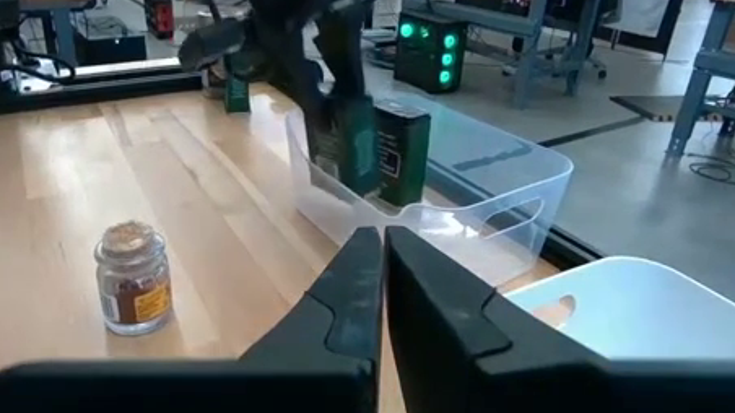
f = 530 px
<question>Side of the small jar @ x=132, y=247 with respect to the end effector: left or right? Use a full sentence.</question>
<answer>Relative to the end effector, the small jar @ x=132, y=247 falls on the left.</answer>
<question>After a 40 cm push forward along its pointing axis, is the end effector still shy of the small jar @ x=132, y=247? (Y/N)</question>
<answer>N.</answer>
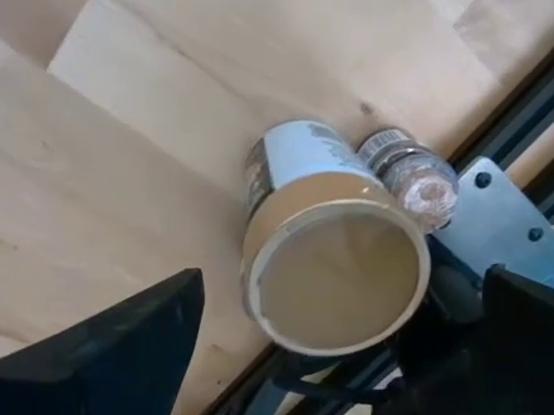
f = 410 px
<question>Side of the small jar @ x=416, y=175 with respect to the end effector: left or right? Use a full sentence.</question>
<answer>Relative to the end effector, the small jar @ x=416, y=175 falls on the right.</answer>
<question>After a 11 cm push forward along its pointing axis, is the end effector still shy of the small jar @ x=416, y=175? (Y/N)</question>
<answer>N.</answer>
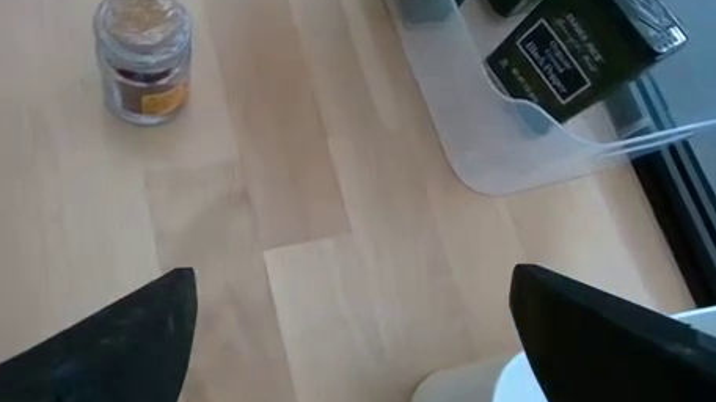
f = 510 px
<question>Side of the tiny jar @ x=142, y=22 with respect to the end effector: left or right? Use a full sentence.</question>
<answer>Relative to the end effector, the tiny jar @ x=142, y=22 falls on the left.</answer>
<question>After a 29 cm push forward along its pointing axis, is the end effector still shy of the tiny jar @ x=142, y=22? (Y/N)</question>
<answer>N.</answer>
